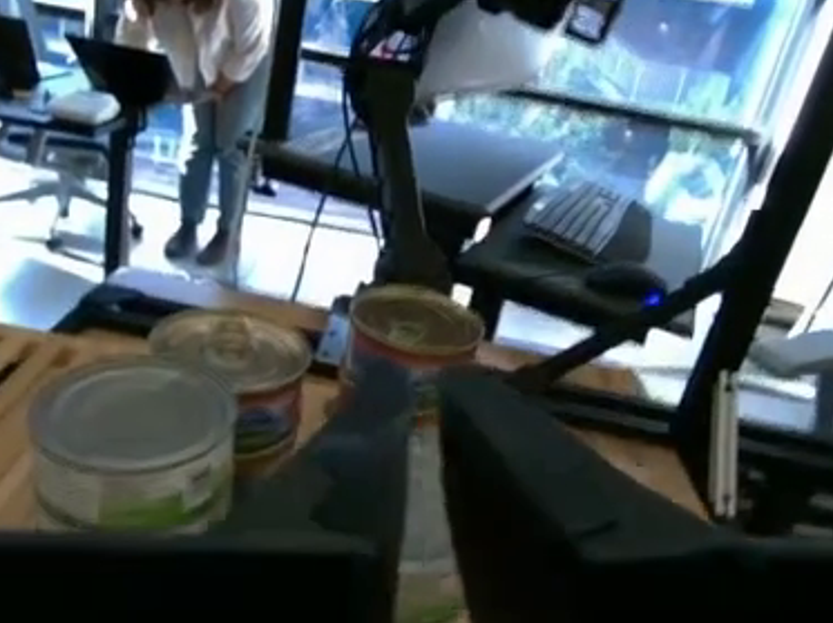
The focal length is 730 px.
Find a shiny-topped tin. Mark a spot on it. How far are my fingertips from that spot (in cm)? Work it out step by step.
Where the fingertips would meet: pixel (424, 395), depth ≈ 11.0 cm
Shiny-topped tin: pixel (253, 351), depth ≈ 38.1 cm
Ahead = object depth − fingertip depth = 38.1 − 11.0 = 27.1 cm
Right of the fingertips ≈ -6.4 cm
Down from the fingertips ≈ 2.4 cm
Total distance = √(ahead² + right² + down²) = √(27.1² + (-6.4)² + 2.4²) = 27.9 cm
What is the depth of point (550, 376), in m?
0.83
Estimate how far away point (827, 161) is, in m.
0.71
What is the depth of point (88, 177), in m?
2.71
